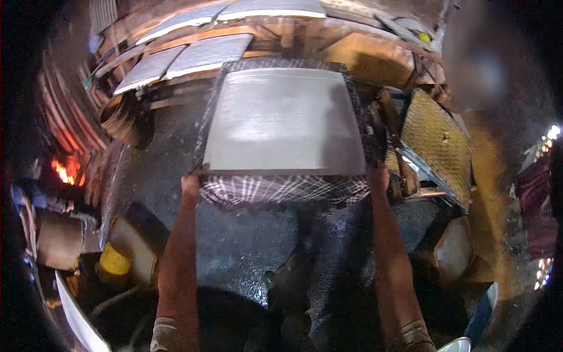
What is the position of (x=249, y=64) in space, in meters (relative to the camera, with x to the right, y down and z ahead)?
(-0.167, -0.492, 0.657)

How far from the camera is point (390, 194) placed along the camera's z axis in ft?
2.52

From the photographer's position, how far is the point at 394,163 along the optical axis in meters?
0.68

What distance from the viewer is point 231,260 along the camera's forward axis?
1.06 meters

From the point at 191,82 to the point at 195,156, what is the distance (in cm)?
147.9

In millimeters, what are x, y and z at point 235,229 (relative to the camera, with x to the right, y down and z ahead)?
(-350, 342, 1136)

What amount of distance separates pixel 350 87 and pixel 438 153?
472 millimetres

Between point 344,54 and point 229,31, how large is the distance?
3.185ft

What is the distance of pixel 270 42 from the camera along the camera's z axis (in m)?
1.08

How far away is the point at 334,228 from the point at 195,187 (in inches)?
37.51

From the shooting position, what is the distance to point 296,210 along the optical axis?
1.15 meters

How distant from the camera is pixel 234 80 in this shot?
649 mm

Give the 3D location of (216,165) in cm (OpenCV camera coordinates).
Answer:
(-22.3, -4.0, 53.2)

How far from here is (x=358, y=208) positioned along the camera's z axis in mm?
1163

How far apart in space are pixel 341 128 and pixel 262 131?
0.876 ft

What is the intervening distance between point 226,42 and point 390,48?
1.38m

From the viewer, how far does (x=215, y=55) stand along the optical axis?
2.856 ft

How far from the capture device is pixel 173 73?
815 millimetres
